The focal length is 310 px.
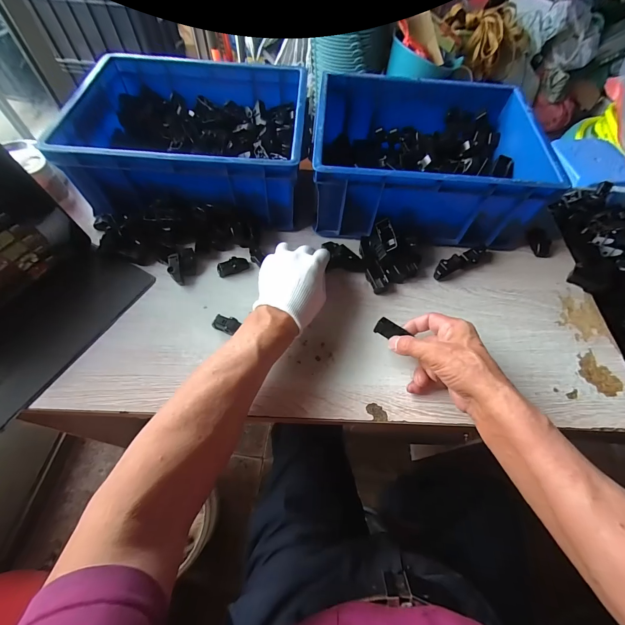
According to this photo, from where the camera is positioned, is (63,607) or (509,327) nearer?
(63,607)

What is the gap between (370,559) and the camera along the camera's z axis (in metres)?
0.362

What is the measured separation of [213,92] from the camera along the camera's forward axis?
0.542 meters

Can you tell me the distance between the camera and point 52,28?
5.012 feet

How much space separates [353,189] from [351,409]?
293mm

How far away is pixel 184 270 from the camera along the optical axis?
0.455 meters

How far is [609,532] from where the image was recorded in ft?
0.759

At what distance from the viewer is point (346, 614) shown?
0.287 m

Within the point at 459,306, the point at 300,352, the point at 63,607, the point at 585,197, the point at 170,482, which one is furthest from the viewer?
the point at 585,197

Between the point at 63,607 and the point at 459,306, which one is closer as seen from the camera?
the point at 63,607

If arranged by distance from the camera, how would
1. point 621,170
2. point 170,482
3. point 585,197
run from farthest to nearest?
point 621,170
point 585,197
point 170,482

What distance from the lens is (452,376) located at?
1.054 ft

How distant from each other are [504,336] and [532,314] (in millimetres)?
63

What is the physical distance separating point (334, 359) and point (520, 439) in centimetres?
21.1

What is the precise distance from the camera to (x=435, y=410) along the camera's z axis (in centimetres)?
37.6

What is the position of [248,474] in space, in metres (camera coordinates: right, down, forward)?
(-0.209, 0.528, 1.009)

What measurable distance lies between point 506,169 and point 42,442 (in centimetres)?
153.8

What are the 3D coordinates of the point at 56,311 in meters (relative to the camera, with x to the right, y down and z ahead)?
(-0.374, -0.002, 0.453)

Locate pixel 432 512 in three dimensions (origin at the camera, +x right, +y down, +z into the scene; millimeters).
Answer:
(278, 464, 719)

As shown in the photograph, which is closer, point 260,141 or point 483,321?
point 483,321

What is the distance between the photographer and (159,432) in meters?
0.262

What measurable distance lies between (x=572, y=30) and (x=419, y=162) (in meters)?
2.093

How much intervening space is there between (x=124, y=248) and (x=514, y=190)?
1.808ft
